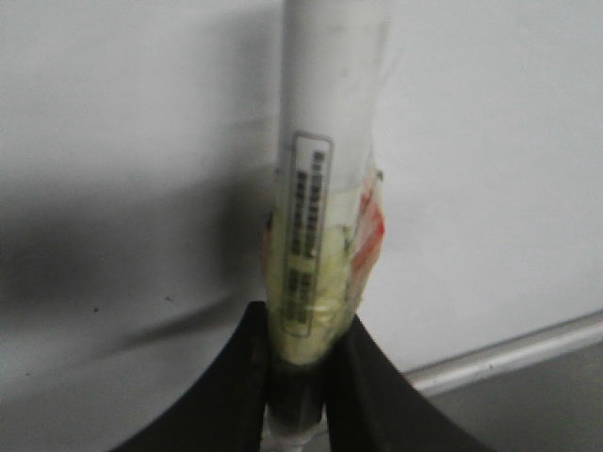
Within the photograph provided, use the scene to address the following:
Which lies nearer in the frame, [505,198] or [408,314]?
[505,198]

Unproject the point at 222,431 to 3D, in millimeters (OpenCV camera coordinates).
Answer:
(-11, 31, 65)

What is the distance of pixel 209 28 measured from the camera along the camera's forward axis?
92 mm

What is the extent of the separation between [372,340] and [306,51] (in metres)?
0.06

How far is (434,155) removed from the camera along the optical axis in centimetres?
12.8

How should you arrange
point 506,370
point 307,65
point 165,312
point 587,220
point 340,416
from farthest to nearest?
point 506,370 > point 587,220 > point 165,312 > point 340,416 > point 307,65

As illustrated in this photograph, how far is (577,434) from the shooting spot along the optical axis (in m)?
0.19

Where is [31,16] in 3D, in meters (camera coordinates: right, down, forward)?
(-0.048, -0.034, 0.082)

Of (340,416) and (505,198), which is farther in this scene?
(505,198)

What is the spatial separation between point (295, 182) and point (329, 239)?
1.3cm

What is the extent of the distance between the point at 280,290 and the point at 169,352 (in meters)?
0.07

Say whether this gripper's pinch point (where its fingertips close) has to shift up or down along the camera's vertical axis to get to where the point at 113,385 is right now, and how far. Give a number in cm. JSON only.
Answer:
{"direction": "down", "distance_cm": 2.3}

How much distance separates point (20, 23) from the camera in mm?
83

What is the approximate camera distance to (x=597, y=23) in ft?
0.38

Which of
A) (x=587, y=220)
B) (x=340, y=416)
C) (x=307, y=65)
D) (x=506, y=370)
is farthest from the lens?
(x=506, y=370)

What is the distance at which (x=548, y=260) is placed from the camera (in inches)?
6.83

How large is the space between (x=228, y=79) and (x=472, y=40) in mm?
58

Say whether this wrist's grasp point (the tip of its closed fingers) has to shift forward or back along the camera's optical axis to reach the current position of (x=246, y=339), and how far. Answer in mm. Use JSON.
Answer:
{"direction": "back", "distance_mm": 23}

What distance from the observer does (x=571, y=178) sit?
149 millimetres

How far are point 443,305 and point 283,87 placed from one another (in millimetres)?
127

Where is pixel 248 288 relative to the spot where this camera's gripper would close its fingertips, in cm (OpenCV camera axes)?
(-1.5, -0.9, 2.1)

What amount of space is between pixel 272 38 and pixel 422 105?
0.141 ft

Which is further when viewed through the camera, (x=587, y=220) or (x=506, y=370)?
(x=506, y=370)

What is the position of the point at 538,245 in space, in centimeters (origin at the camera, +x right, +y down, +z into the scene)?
(8.4, 1.3, 16.6)

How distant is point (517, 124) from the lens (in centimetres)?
13.0

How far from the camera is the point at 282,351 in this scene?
0.316 feet

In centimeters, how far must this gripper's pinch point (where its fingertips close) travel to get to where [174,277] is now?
3.8
